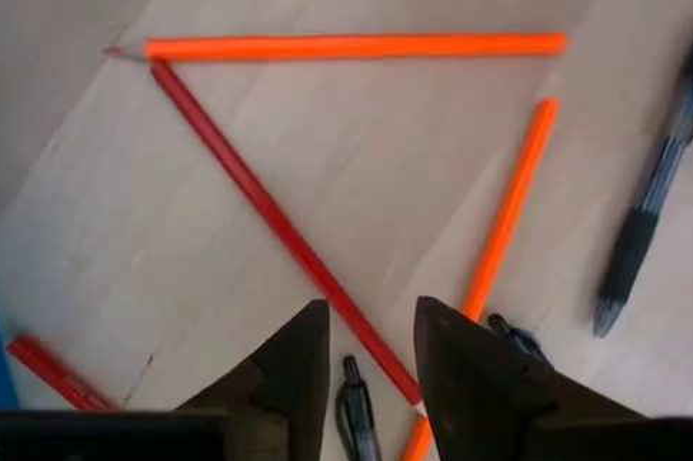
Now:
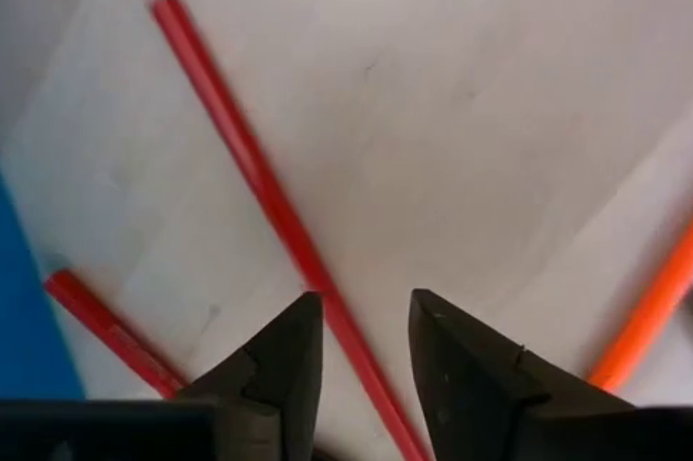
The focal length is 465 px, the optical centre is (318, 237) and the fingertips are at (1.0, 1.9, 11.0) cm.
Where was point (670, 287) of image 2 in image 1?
[471, 313]
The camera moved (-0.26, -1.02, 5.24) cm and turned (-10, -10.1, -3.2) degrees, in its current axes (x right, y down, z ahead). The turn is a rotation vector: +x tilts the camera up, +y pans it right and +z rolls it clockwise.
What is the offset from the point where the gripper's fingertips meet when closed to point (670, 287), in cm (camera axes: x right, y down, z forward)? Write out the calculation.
In image 1: (471, 313)
Lens distortion: small
Without the rotation = (471, 313) rotated by (10, 10.1, 3.2) degrees = (563, 245)
Parallax in x = 563 - 670 = -107 px
Pixels from centre = 563 - 318 = 245 px
Depth = (focal length × move right - pixels from centre × move ahead) / parallax = (465 × (-0.26) - 245 × 5.24) / (-107) = (-120.9 - 1283.8) / (-107) = -1404.7 / (-107) = 13.1 cm
Right of the camera ≈ 10.1 cm
Down from the camera ≈ 1.4 cm
From the fingertips = (right, down, depth) - fingertips = (10.1, 1.4, 13.1) - (1.0, 1.9, 11.0) = (9.1, -0.5, 2.1) cm
Between the fingers? no
